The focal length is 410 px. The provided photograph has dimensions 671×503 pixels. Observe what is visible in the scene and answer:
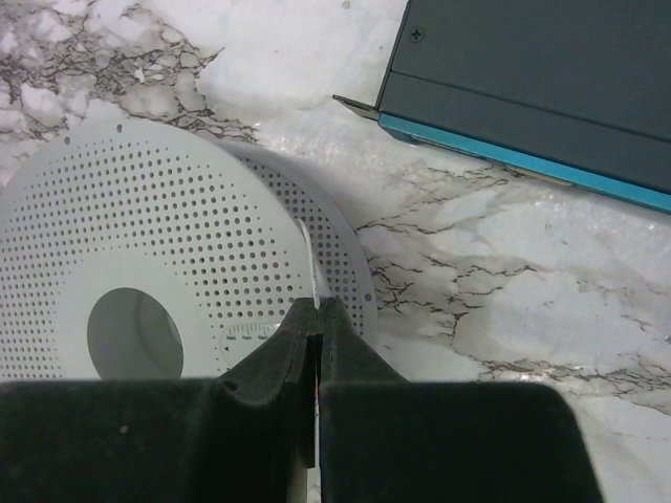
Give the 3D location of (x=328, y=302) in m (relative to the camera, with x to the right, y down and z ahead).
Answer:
(-0.003, 0.016, 0.136)

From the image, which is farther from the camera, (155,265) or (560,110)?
(155,265)

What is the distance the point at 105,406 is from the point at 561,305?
0.644 ft

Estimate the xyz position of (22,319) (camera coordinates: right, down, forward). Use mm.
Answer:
(-154, 32, 199)

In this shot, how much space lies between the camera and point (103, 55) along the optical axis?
250 mm

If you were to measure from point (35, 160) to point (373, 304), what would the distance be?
0.171m

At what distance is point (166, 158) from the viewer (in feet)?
0.531

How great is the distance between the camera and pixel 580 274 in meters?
0.183

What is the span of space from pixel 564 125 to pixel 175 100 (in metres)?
0.203

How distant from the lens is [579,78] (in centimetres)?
13.7

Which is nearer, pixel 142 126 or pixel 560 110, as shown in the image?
pixel 560 110

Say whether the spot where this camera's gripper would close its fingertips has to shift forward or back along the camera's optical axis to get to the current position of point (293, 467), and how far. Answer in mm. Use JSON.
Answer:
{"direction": "back", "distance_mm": 84}

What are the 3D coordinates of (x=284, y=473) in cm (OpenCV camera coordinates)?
(-0.8, 3.4, 6.3)

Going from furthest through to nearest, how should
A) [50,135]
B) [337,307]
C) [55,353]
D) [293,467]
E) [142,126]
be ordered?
[50,135], [55,353], [142,126], [337,307], [293,467]

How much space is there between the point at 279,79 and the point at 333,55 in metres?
0.032

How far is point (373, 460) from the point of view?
0.030 meters

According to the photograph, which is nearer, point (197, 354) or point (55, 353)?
point (197, 354)

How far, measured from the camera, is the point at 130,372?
18.8cm

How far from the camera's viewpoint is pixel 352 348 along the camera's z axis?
95mm

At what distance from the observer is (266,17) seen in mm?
214

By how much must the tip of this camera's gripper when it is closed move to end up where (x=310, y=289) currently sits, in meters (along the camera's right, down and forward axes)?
(-0.004, -0.006, 0.004)

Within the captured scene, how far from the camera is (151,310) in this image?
18.6 centimetres

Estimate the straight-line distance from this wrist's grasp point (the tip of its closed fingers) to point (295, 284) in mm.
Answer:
14

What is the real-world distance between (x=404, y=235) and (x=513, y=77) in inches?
3.42

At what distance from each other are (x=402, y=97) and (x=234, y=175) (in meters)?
0.070

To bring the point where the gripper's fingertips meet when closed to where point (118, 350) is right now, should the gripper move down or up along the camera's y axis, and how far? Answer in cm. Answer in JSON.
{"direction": "down", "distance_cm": 2.5}

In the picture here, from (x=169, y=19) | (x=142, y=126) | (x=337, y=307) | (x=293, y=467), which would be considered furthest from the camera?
(x=169, y=19)
